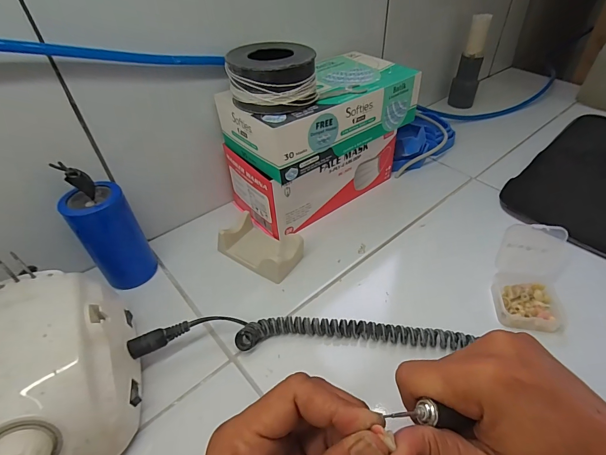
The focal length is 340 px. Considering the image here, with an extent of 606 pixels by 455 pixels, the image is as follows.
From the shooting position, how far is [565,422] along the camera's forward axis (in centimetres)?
15.7

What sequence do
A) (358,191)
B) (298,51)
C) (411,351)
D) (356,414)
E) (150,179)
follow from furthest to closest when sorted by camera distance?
(358,191), (150,179), (298,51), (411,351), (356,414)

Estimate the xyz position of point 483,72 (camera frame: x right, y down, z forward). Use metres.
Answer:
(0.408, -0.349, 0.740)

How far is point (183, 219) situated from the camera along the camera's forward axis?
0.427 meters

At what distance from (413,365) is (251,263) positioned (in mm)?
218

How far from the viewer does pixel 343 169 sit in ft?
1.326

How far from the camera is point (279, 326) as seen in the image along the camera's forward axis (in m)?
0.312

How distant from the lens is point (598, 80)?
1.981ft

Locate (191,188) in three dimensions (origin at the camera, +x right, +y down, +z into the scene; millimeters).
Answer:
(-132, -47, 425)

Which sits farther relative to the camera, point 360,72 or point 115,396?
point 360,72

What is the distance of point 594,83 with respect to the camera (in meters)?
0.611

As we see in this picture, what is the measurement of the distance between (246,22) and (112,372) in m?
0.482

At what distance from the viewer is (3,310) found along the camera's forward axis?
0.253 metres

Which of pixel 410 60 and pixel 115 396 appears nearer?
pixel 115 396

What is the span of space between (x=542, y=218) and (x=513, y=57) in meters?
0.571

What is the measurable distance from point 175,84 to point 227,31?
0.608 ft

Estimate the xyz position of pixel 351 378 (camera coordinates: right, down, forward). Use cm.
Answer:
(4.2, 12.8, 28.9)

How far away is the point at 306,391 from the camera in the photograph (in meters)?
0.184

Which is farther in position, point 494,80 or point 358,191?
point 494,80

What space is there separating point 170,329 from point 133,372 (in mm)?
39

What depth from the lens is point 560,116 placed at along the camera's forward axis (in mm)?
591

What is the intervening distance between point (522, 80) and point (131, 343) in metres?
0.872

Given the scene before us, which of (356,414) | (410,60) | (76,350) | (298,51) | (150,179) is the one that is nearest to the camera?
(356,414)
